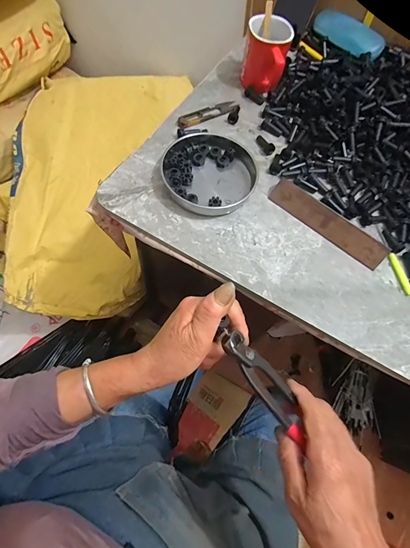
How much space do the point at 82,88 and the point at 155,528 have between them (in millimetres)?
1042

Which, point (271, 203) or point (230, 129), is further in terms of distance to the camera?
point (230, 129)

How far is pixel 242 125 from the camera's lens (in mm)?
533

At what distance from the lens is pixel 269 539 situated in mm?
427

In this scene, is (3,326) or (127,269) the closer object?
(127,269)

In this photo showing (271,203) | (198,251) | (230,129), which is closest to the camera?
(198,251)

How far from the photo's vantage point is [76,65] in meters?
1.161

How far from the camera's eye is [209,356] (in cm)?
31.1

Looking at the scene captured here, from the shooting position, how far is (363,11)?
625 millimetres

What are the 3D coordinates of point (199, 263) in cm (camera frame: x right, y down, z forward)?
(-0.7, -1.4, 41.9)

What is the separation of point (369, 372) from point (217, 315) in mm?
1055

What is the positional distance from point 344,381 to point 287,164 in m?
0.932

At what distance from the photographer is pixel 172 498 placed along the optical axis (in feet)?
1.259

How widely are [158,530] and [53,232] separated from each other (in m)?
0.777

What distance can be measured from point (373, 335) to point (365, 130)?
0.355 meters

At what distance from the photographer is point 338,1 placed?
2.039 feet

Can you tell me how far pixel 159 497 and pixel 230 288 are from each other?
0.940ft

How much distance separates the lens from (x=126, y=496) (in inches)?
13.61

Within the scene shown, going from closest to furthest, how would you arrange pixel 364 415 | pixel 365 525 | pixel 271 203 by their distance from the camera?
pixel 365 525, pixel 271 203, pixel 364 415

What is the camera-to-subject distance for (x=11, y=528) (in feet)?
0.761

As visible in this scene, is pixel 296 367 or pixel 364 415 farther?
pixel 296 367

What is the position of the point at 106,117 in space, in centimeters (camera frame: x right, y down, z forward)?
(-29.7, -47.2, 91.9)

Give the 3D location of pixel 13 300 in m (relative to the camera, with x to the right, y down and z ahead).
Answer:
(-0.527, 0.072, 0.836)
